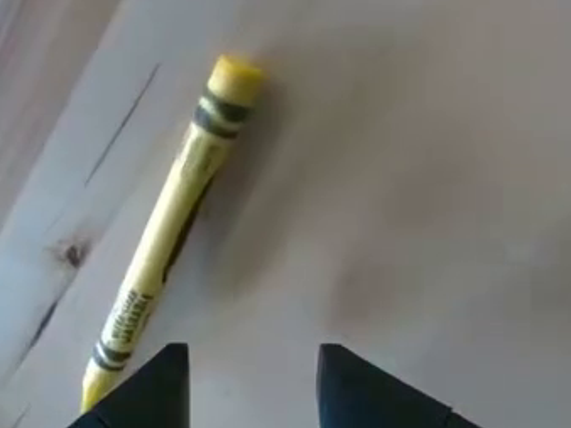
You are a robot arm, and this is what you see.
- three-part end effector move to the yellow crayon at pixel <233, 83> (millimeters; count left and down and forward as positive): (6, -54, 3)
